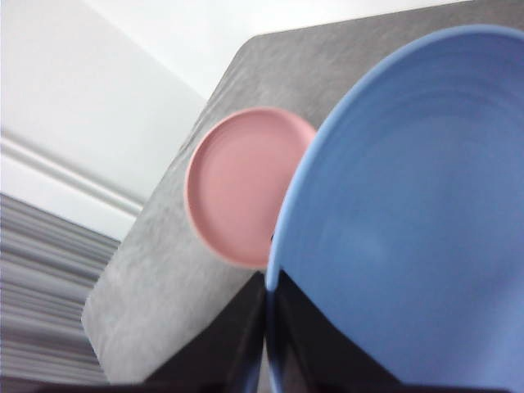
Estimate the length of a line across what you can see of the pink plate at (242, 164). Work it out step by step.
Real size ≈ 18.1 cm
Edge pixels: (214, 250), (267, 107)
Size in the image = √((267 - 214)² + (250 - 107)²) = 153 px
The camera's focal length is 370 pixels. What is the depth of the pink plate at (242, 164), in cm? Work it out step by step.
Depth = focal length × real size / size in the image = 370 × 18.1 / 153 = 43.8 cm
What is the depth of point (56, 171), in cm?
137.2
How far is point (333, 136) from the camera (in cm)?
14.1
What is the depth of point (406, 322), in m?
0.182
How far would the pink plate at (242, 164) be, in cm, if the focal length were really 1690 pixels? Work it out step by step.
Depth = focal length × real size / size in the image = 1690 × 18.1 / 153 = 199.9 cm
